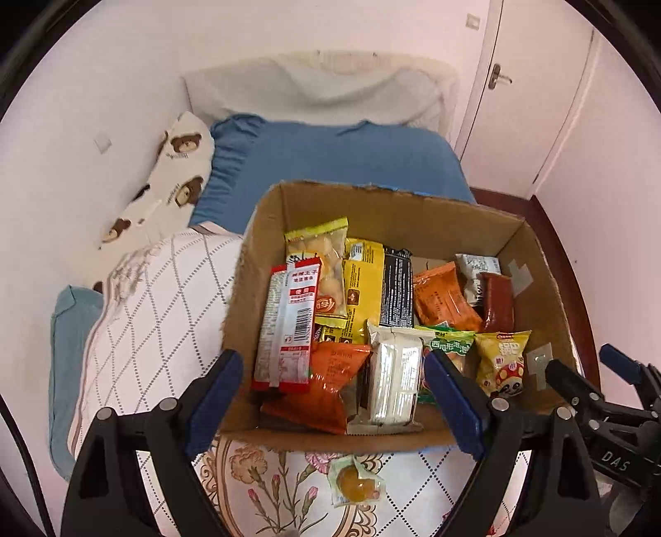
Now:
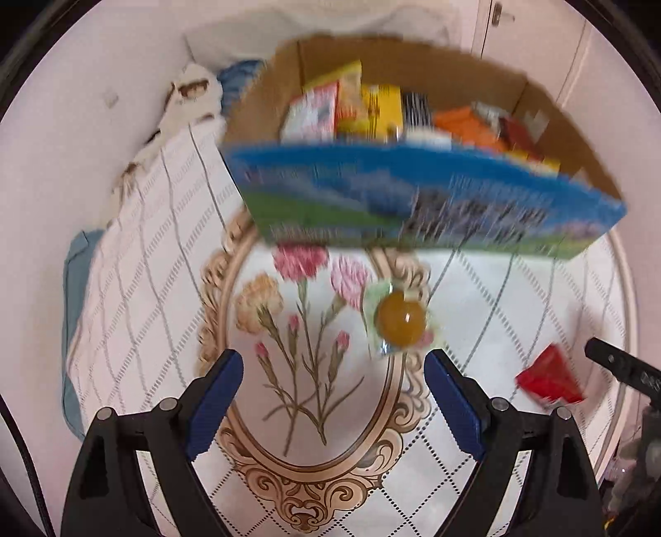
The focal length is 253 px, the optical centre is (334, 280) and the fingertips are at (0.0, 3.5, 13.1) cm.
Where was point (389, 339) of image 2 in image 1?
[347, 495]
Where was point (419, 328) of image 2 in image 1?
[370, 489]
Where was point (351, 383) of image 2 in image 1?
[319, 516]
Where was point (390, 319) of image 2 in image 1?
[348, 482]
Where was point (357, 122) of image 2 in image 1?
[335, 315]
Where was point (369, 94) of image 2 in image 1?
[351, 263]
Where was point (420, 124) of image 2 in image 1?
[398, 304]
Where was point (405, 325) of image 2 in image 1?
[360, 489]
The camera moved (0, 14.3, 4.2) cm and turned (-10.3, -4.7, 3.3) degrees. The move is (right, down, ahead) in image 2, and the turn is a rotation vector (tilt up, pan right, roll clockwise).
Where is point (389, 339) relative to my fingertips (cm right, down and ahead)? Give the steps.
In image 1: (347, 495)
Lens distortion: too large to triangulate
Depth: about 18.1 cm
Right of the camera = (x - centre x) * depth / focal length = (389 - 334) * 18.1 / 253 = 3.9 cm
Down from the camera = (y - centre y) * depth / focal length = (339 - 280) * 18.1 / 253 = 4.2 cm
Offset = (right, down, depth) - fingertips = (3.9, 4.2, 18.1) - (0.0, 3.5, 13.1) = (3.9, 0.7, 5.0) cm
Would the fingertips close on that exact spot? no
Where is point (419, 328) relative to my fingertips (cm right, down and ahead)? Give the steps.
In image 1: (370, 489)
Lens distortion: too large to triangulate
Depth: about 17.1 cm
Right of the camera: about 6.1 cm
Down from the camera: about 3.4 cm
Offset = (right, down, depth) - fingertips = (6.1, 3.4, 17.1) - (0.0, 3.5, 13.1) = (6.1, -0.1, 4.0) cm
Would the fingertips close on that exact spot? no
